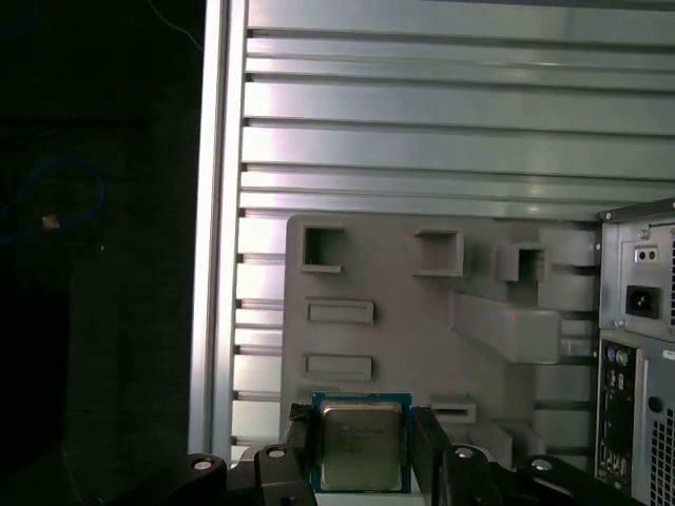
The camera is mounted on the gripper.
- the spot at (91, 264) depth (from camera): 4 ft
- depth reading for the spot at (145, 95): 4 ft
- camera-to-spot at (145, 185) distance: 4 ft
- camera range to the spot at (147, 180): 4 ft
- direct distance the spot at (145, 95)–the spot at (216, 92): 3 ft
